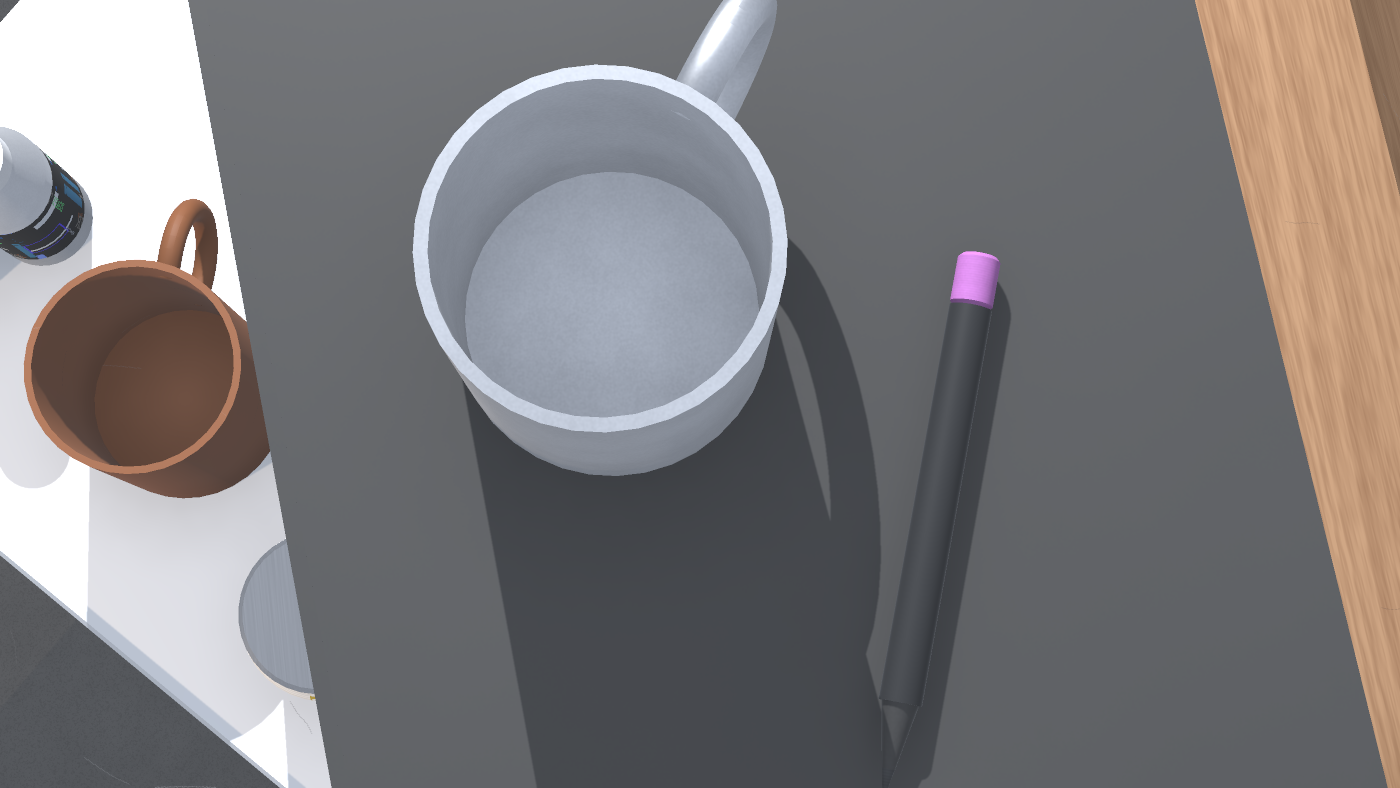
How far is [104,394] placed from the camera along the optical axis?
1.030 meters

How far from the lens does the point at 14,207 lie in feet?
3.139

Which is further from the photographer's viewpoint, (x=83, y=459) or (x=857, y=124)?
(x=83, y=459)

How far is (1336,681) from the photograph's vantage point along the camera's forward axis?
53.5cm

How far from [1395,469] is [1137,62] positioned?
20.8 cm

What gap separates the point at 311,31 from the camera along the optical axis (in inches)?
21.84

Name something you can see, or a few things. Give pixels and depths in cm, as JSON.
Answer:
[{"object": "mug", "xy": [150, 370], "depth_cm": 103.2}]

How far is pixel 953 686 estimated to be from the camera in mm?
534

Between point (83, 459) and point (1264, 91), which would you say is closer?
point (1264, 91)

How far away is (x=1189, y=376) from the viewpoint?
21.45 inches

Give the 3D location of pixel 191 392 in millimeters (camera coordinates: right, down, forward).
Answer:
(-230, -1, 1030)

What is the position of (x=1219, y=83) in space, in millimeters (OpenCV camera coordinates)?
(164, -98, 717)

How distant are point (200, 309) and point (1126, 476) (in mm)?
592

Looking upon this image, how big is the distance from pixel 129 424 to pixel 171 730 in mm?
976

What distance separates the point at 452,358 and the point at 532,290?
8.7 centimetres

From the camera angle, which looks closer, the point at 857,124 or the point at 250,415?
the point at 857,124

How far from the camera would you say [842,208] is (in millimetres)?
550

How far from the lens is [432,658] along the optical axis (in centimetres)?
53.4
